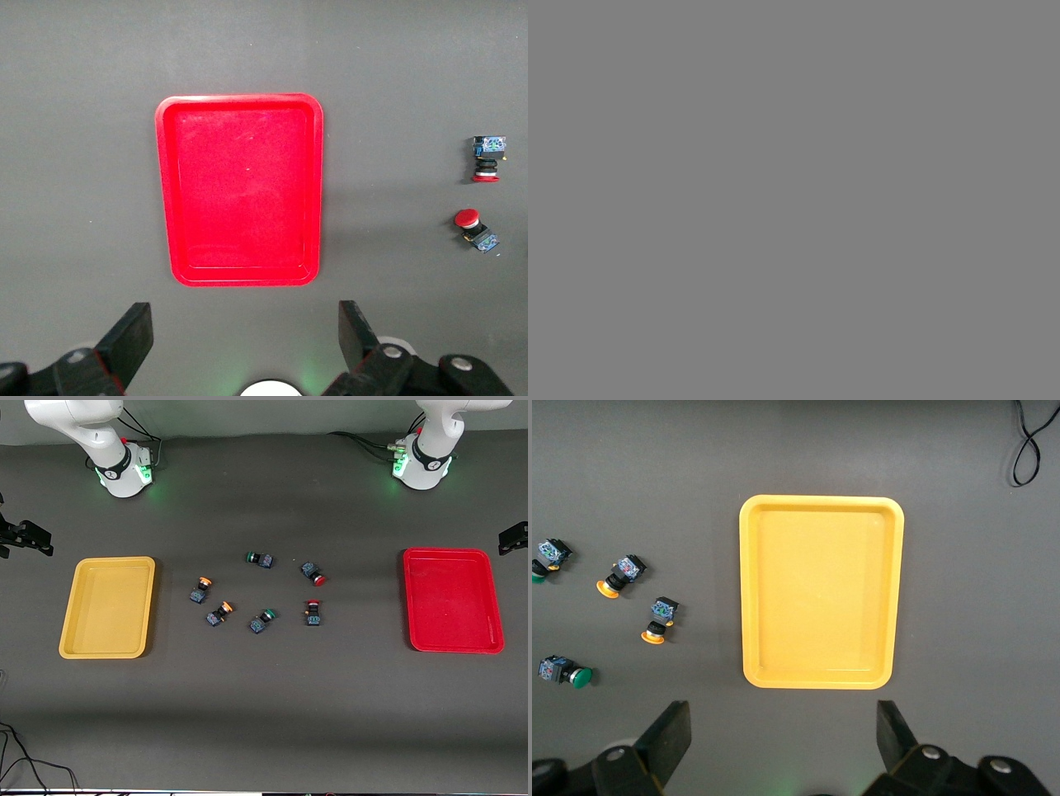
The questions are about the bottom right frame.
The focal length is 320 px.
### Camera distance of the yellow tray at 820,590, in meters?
approximately 0.562 m

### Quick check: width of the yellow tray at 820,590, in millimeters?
approximately 266 mm

